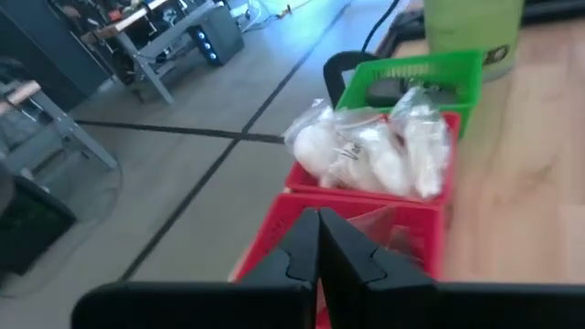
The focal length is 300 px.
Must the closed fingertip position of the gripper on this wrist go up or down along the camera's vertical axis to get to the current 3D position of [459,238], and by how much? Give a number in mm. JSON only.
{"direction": "down", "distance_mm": 44}

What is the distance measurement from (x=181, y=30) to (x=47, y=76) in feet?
7.082

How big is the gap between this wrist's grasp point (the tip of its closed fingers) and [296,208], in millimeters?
190

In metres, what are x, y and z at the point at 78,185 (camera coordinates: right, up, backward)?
(-1.940, -0.167, -2.629)

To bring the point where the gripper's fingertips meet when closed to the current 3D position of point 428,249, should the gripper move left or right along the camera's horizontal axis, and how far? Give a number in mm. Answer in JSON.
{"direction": "right", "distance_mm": 94}

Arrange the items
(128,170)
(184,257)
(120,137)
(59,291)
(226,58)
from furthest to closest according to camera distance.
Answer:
(226,58) > (120,137) > (128,170) > (59,291) > (184,257)

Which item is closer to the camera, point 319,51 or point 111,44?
point 319,51

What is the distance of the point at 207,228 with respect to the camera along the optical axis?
5.404 feet

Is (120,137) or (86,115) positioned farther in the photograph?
(86,115)

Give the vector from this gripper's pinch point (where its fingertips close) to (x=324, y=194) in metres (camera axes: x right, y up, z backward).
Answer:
(0.019, -0.006, -0.170)

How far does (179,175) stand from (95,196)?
833 millimetres

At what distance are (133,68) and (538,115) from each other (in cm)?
385.6

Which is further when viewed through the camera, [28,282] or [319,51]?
[319,51]

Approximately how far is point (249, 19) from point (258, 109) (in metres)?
2.257

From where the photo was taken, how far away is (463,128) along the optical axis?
31.9 centimetres

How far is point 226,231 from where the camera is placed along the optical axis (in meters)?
1.579

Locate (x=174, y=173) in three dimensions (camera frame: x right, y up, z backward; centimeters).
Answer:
(-89.5, -4.3, -219.8)

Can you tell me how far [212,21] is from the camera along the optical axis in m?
3.277

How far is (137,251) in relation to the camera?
1.720 m

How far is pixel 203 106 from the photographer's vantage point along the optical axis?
2.864 metres

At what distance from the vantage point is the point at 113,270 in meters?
1.681

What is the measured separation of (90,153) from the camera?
2847 millimetres

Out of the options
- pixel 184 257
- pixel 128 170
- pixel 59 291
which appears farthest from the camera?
pixel 128 170

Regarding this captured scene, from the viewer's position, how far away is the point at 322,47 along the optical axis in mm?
2822

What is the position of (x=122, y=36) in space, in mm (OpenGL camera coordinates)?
(-1705, 1306, -2914)

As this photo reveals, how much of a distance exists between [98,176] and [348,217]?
2964 millimetres

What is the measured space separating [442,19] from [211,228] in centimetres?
152.5
